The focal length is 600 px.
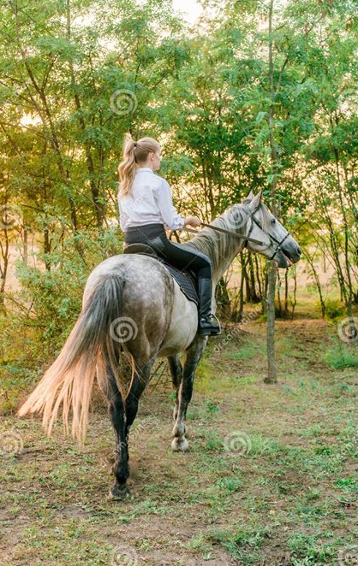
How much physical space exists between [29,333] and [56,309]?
51 centimetres

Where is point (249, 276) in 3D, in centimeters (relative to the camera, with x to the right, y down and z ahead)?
(188, -17, 1595)

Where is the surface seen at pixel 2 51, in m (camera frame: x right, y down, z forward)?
(-2.82, -3.70, 9.56)

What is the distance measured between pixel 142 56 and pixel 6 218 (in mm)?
5486

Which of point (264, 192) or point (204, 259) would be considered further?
point (264, 192)

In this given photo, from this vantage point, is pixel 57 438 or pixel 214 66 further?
pixel 214 66

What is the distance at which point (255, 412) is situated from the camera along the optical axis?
7.75 meters

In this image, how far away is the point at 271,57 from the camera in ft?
30.1

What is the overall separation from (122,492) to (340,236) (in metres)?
10.2

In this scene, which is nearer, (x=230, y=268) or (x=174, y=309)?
(x=174, y=309)

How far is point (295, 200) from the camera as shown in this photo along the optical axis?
1318cm

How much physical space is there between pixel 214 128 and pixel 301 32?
3.35 m

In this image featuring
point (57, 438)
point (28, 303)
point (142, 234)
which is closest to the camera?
point (142, 234)

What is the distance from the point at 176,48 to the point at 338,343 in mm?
6613

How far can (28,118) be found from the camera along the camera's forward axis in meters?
11.4

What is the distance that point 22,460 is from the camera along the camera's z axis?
18.8 feet

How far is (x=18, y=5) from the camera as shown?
9.31 metres

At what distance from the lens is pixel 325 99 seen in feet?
37.2

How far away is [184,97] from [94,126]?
3.19 m

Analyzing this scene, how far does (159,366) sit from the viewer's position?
25.2 ft

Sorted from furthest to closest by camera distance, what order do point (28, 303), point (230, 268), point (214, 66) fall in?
1. point (230, 268)
2. point (214, 66)
3. point (28, 303)

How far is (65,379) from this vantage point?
427 centimetres

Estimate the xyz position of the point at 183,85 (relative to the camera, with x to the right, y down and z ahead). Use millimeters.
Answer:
(81, -3391, 10276)
